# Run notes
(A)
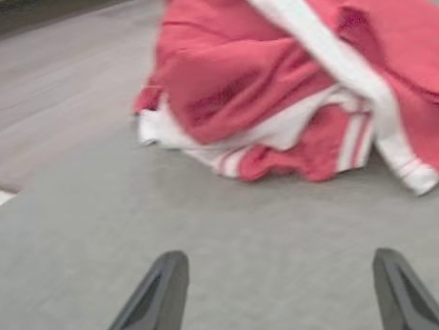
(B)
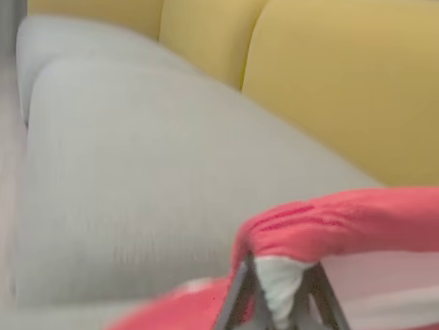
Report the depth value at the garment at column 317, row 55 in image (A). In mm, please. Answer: 245 millimeters
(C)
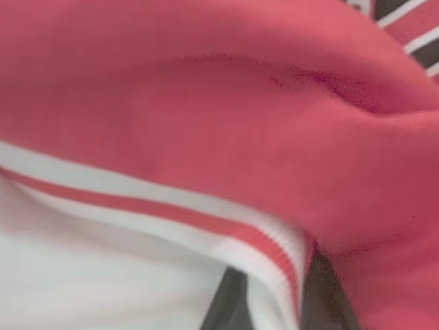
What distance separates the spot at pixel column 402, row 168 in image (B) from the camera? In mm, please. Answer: 846 millimeters
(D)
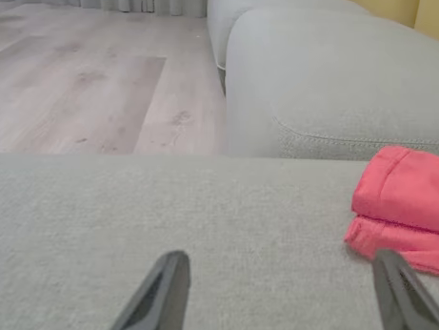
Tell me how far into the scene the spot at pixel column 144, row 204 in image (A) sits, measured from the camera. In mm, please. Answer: 260 millimeters
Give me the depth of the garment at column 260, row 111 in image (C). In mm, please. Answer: 85 millimeters
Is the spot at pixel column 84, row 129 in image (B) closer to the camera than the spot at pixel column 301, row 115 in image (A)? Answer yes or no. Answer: no
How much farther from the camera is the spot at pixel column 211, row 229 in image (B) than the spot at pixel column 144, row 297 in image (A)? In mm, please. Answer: 428 millimeters
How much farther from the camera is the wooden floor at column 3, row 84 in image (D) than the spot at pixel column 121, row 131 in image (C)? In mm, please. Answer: 1735 millimeters
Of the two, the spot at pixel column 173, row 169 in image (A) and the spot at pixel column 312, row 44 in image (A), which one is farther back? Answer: the spot at pixel column 173, row 169 in image (A)
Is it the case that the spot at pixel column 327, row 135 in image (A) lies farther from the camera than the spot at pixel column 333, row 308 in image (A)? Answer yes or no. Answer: yes
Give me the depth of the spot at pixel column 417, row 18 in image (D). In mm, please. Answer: 1556 millimeters
